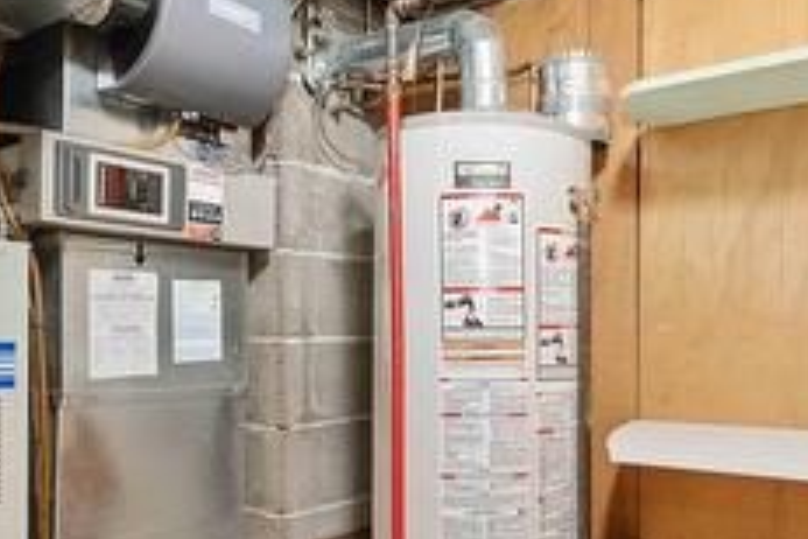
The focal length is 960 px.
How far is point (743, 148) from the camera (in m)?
1.79
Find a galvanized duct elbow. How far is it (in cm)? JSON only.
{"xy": [424, 47], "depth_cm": 189.6}
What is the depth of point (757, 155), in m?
1.78
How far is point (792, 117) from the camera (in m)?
1.74
